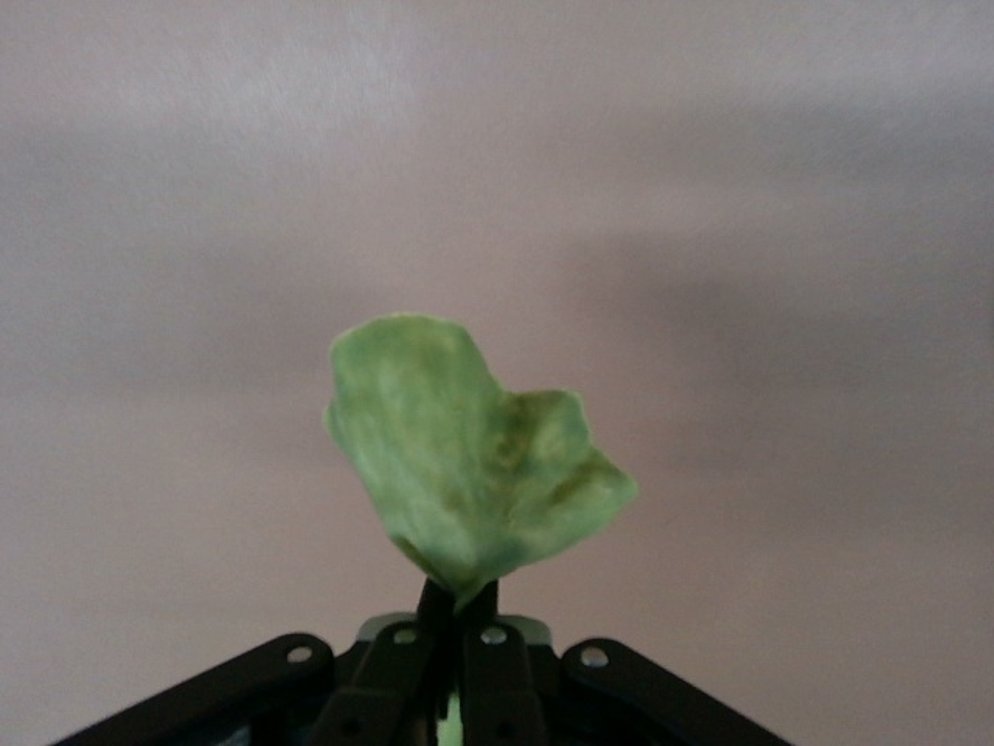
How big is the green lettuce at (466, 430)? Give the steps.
True size: about 6.8 cm
Edge pixels: (400, 314), (539, 558)
Apparent size = sqrt((539 - 400)^2 + (558 - 314)^2) = 281 px
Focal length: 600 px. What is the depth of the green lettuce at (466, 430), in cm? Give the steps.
Depth = focal length * true size / apparent size = 600 * 6.8 / 281 = 14.5 cm
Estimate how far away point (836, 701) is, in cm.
42.8
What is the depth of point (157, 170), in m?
0.31
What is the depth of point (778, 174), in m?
0.29
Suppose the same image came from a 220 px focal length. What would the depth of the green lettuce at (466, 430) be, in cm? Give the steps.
Depth = focal length * true size / apparent size = 220 * 6.8 / 281 = 5.3 cm
